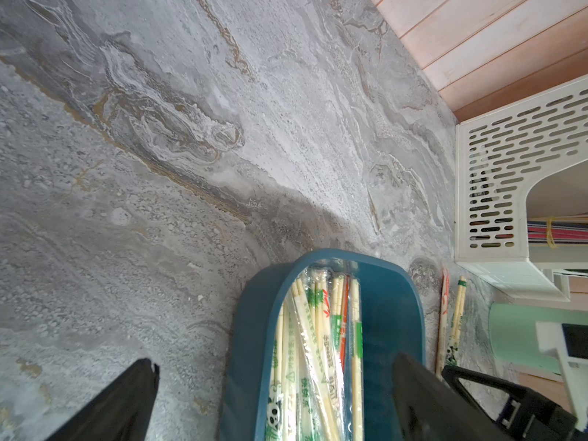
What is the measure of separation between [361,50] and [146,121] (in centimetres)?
28.5

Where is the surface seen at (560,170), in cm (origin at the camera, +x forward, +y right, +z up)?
(37.3, 36.1, 6.4)

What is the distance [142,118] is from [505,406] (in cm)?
41.8

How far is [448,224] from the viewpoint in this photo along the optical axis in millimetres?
433

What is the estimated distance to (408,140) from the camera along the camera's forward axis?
37.9 centimetres

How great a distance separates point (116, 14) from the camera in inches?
5.95

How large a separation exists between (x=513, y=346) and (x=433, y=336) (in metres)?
0.233

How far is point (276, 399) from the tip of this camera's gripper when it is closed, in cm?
9.5

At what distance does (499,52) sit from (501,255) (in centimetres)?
31.0

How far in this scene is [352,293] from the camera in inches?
8.74

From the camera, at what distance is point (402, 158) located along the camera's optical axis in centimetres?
36.1

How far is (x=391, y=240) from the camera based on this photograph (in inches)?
12.64

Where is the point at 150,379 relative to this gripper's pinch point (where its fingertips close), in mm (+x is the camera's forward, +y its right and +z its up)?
(-8, -45, -3)

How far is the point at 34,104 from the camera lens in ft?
0.396

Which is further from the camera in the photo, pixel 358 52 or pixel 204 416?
pixel 358 52

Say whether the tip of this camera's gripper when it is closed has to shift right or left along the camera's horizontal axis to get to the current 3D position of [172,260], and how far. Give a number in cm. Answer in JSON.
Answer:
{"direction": "left", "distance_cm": 7.2}

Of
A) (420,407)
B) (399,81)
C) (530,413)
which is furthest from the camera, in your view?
(399,81)

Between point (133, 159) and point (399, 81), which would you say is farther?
point (399, 81)

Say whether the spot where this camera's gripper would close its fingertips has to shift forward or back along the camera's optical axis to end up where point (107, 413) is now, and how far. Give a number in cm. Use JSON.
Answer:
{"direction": "back", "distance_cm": 3.0}

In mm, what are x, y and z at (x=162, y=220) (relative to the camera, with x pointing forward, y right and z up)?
(154, -86, 0)

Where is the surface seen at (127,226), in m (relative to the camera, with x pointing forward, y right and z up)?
(0.142, -0.101, -0.004)

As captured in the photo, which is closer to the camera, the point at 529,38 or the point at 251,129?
the point at 251,129

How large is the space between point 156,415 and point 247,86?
231 mm

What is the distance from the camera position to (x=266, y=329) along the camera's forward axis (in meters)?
0.123

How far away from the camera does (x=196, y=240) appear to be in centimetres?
16.7

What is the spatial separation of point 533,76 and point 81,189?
2.173 feet

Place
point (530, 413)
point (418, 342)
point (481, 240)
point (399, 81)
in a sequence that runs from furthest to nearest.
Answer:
point (481, 240) > point (399, 81) > point (530, 413) > point (418, 342)
